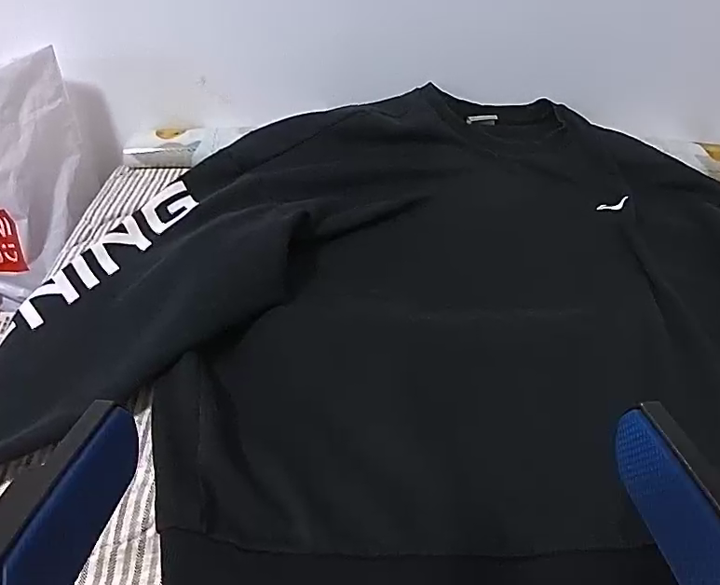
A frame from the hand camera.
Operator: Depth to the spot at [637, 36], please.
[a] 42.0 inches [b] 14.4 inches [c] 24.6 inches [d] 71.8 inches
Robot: [c]
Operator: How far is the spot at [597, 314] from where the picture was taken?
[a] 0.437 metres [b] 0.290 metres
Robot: [a]
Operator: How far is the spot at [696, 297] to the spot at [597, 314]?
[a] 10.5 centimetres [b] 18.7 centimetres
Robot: [a]
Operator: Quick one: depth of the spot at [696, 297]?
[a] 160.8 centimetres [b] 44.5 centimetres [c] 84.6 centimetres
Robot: [b]
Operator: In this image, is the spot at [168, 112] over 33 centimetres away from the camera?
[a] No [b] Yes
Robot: [b]
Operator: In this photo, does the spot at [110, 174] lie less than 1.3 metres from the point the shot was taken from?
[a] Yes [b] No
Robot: [a]
